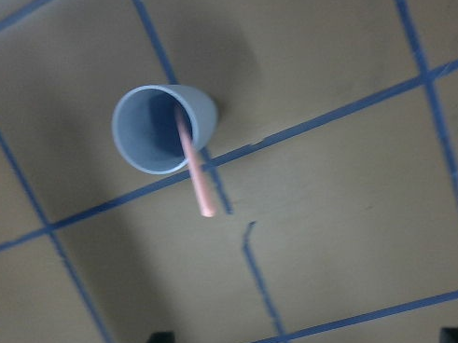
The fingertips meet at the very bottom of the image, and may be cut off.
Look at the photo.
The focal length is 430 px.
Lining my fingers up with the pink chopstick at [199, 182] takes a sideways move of 7.2 cm left.
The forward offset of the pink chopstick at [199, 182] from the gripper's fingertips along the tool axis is 19.5 cm.
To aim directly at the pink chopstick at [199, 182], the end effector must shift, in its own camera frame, up.
